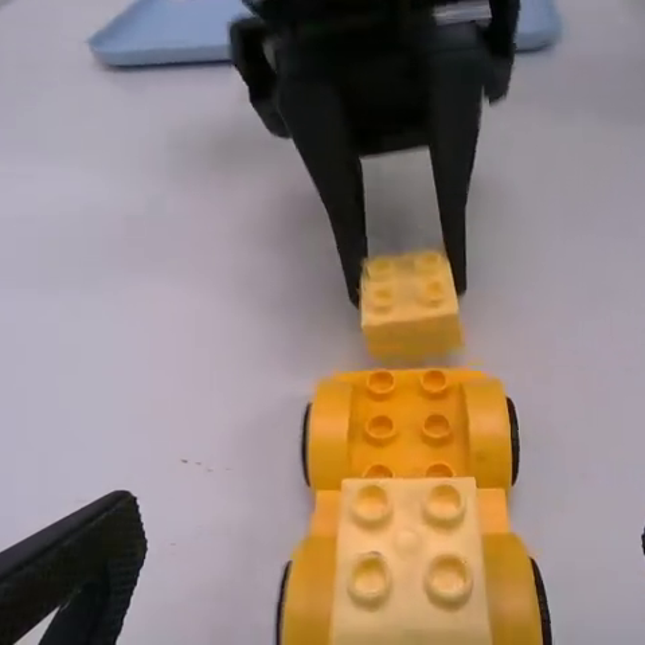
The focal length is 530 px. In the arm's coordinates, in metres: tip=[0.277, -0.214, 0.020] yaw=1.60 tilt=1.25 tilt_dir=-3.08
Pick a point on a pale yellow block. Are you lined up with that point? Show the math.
Pale yellow block: at (409, 579)
Spot straight below the gripper: (406, 563)
Error right in the image ≈ 0.000 m
Error up in the image ≈ -0.003 m
Image right, in the arm's axes = (cos(yaw), sin(yaw)) = (cos(1.60), sin(1.60)) = (-0.029, 1.000)
Image up, in the arm's axes = (-sin(yaw), cos(yaw)) = (-1.000, -0.029)
Move = error right * image right + error up * image up = 0.000 * (-0.029, 1.000) + (-0.003) * (-1.000, -0.029) = (0.003, 0.000) m
Target = tip + move = (0.277, -0.214) + (0.003, 0.000) = (0.280, -0.214) m
Distance to move = sqrt(0.003^2 + 0.000^2) = 0.003 m
Lined up (within 0.02 m)? 0.003 < 0.02, so yes
